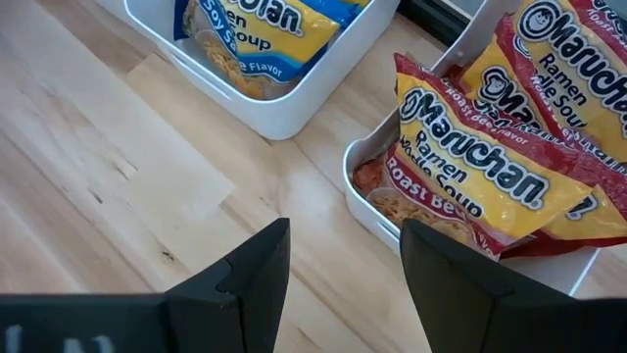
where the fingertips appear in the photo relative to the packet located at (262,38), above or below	below
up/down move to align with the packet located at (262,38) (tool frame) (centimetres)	up 6.8
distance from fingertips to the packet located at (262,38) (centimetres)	14.1
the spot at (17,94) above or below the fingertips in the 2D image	above
